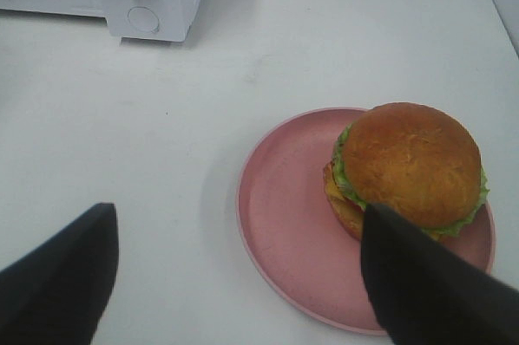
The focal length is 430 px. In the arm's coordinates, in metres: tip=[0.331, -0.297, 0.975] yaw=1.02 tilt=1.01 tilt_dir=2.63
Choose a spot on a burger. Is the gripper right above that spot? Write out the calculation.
Burger: at (408, 170)
Where the gripper would land: below the image
Gap right in the image ≈ 0.112 m
Gap up in the image ≈ 0.108 m
Image right, in the arm's axes = (cos(yaw), sin(yaw)) = (cos(1.02), sin(1.02)) = (0.523, 0.852)
Image up, in the arm's axes = (-sin(yaw), cos(yaw)) = (-0.852, 0.523)
Move = gap right × image right + gap up × image up = 0.112 × (0.523, 0.852) + 0.108 × (-0.852, 0.523) = (-0.033, 0.152) m
Target = tip + move = (0.331, -0.297) + (-0.033, 0.152) = (0.298, -0.145) m
Distance to move = √((-0.033)² + 0.152²) = 0.156 m
Lined up (within 0.02 m)? 0.156 ≥ 0.02, so no
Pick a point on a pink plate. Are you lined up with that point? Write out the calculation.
Pink plate: at (285, 215)
Where the gripper would land: below the image
Gap right in the image ≈ 0.029 m
Gap up in the image ≈ 0.117 m
Image right, in the arm's axes = (cos(yaw), sin(yaw)) = (cos(1.02), sin(1.02)) = (0.523, 0.852)
Image up, in the arm's axes = (-sin(yaw), cos(yaw)) = (-0.852, 0.523)
Move = gap right × image right + gap up × image up = 0.029 × (0.523, 0.852) + 0.117 × (-0.852, 0.523) = (-0.085, 0.086) m
Target = tip + move = (0.331, -0.297) + (-0.085, 0.086) = (0.246, -0.211) m
Distance to move = √((-0.085)² + 0.086²) = 0.121 m
Lined up (within 0.02 m)? 0.121 ≥ 0.02, so no
